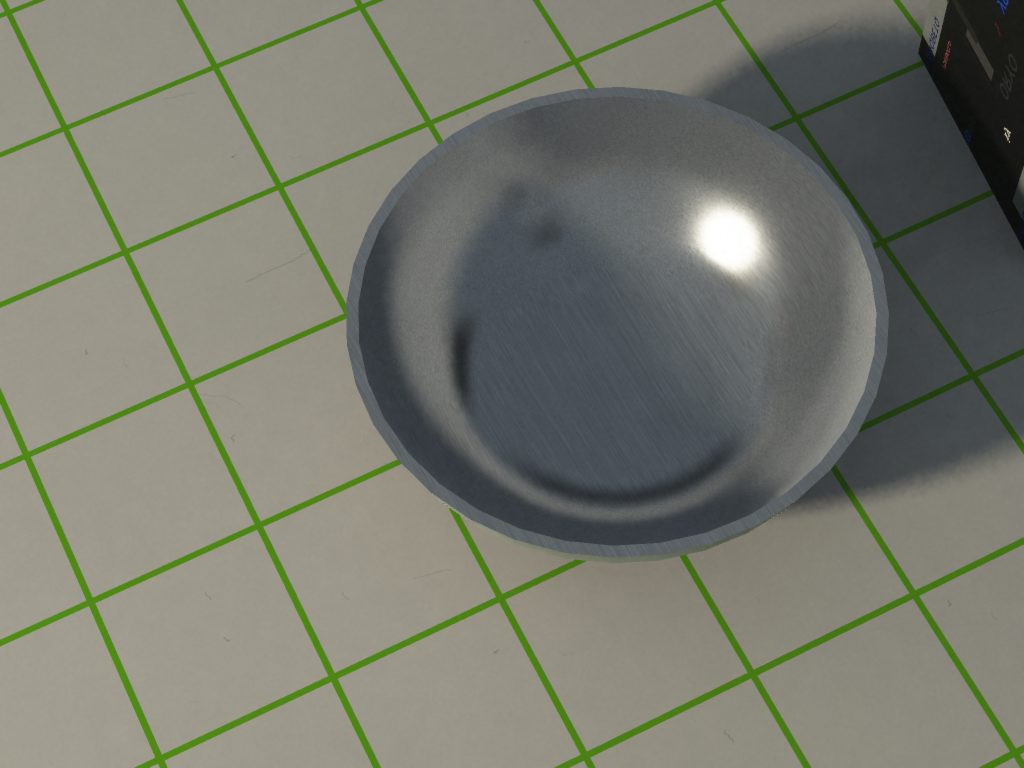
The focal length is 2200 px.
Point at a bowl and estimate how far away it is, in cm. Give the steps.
Location: (617, 323)
Opposite edges: (346, 325), (887, 325)
Span in pixels = 887 - 346 = 541 px
Physical span ≈ 13.1 cm
Distance from the camera = focal length × physical span / span in pixels = 2200 × 13.1 / 541 = 53.3 cm
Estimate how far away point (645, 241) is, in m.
0.584
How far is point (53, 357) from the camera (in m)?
0.582
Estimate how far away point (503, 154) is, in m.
0.570
